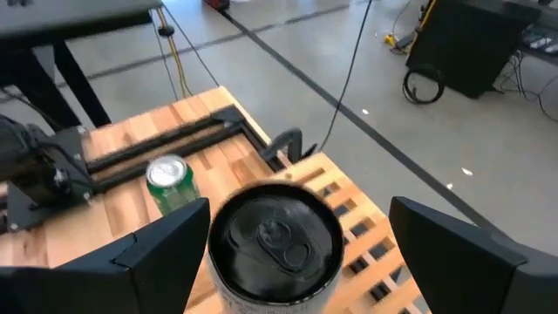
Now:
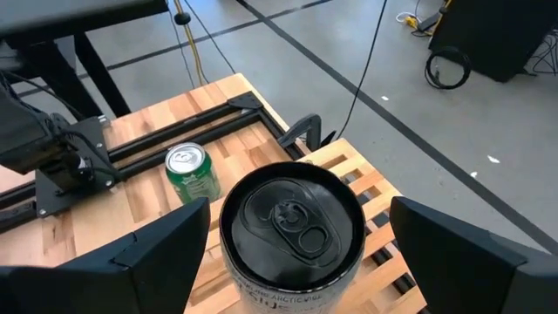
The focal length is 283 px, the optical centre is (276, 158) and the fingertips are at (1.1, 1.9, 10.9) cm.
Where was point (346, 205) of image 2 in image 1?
[325, 220]
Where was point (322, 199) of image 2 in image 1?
[302, 217]
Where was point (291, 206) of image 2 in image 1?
[275, 223]
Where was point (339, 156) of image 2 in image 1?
[318, 169]
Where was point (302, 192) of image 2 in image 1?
[284, 210]
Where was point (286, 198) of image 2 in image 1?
[269, 216]
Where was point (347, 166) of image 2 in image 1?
[325, 178]
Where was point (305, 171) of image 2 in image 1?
[286, 189]
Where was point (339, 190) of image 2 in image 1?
[318, 207]
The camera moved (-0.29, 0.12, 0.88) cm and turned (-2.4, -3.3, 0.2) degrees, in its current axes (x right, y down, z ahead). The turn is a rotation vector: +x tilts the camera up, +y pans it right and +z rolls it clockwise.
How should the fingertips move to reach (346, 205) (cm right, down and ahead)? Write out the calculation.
Match in image 1: (325, 220)
Lens distortion: small
Without the rotation = (325, 220) rotated by (2.4, 3.3, -0.2) degrees = (342, 208)
Shift in x = 342 - 346 = -4 px, too small to triangulate
Depth by eye ≈ 11.5 cm
Right of the camera = (x - centre x) * depth / focal length = (346 - 276) * 11.5 / 283 = 2.8 cm
Down from the camera = (y - centre y) * depth / focal length = (205 - 158) * 11.5 / 283 = 1.9 cm
From the fingertips = (right, down, depth) - fingertips = (2.8, 1.9, 11.5) - (1.1, 1.9, 10.9) = (1.7, 0.0, 0.6) cm
Between the fingers? maybe
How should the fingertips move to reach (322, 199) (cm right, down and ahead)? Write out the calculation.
Match in image 1: (302, 217)
Lens distortion: small, but there's too little parallax to triangulate reliably
Depth by eye ≈ 11.6 cm
Right of the camera = (x - centre x) * depth / focal length = (322 - 276) * 11.6 / 283 = 1.9 cm
Down from the camera = (y - centre y) * depth / focal length = (199 - 158) * 11.6 / 283 = 1.7 cm
From the fingertips = (right, down, depth) - fingertips = (1.9, 1.7, 11.6) - (1.1, 1.9, 10.9) = (0.8, -0.2, 0.7) cm
Between the fingers? maybe
